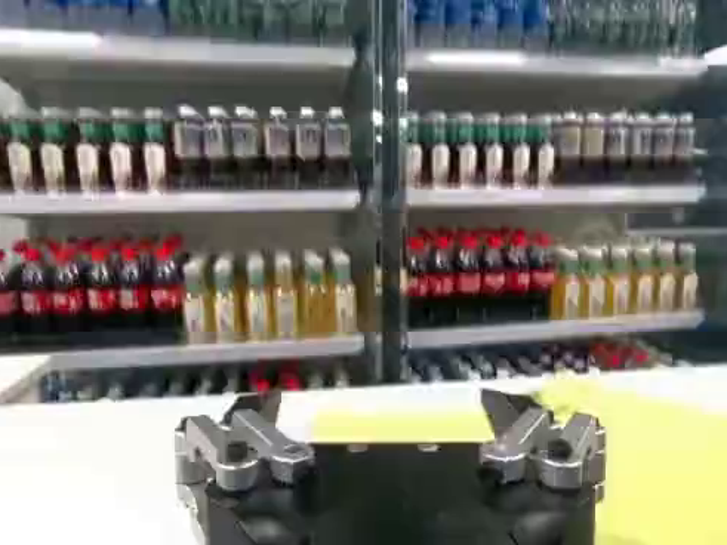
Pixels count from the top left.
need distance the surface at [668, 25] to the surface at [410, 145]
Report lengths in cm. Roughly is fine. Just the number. 88
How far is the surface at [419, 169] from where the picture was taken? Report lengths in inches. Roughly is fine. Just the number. 50
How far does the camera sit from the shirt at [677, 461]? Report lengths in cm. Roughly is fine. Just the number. 52
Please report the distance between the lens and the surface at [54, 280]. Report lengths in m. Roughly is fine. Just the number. 1.10
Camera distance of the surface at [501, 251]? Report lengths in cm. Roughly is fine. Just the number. 132
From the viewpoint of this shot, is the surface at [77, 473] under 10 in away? No
